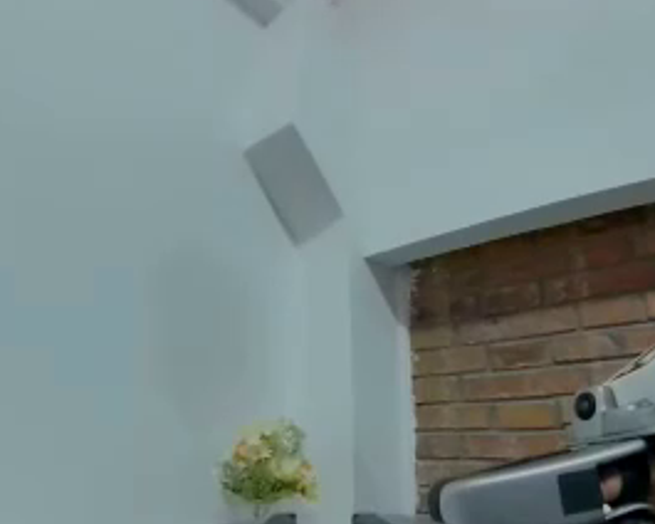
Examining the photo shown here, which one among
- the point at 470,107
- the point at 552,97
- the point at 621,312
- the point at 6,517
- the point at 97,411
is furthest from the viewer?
the point at 470,107

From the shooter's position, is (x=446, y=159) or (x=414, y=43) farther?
(x=414, y=43)

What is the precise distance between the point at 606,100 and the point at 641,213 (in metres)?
0.208

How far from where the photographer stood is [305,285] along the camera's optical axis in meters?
0.749

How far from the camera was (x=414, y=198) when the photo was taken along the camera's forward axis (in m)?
0.716

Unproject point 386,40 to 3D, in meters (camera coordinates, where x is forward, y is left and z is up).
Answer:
(0.912, -0.146, 0.566)

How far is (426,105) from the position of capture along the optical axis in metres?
0.766

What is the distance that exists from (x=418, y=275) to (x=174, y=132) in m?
0.569

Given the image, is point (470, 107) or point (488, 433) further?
point (470, 107)

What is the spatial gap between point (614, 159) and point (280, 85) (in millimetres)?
621

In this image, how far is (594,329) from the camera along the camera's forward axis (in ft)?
1.838

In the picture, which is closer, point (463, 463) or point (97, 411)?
point (97, 411)

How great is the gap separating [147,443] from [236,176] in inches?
20.00

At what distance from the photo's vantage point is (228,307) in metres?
0.634

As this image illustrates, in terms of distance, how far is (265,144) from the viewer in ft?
2.402

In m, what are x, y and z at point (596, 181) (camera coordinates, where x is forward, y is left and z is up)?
(0.517, -0.415, 0.141)

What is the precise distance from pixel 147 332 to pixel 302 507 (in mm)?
415

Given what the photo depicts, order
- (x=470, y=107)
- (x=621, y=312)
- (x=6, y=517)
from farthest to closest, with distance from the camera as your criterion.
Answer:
1. (x=470, y=107)
2. (x=621, y=312)
3. (x=6, y=517)

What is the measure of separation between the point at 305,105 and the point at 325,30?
31.4 centimetres

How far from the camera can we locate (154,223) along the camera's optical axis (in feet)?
1.882

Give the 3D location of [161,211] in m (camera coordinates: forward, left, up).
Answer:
(0.588, 0.267, 0.089)

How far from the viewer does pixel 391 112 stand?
81.8 cm

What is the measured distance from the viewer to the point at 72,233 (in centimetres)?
46.6
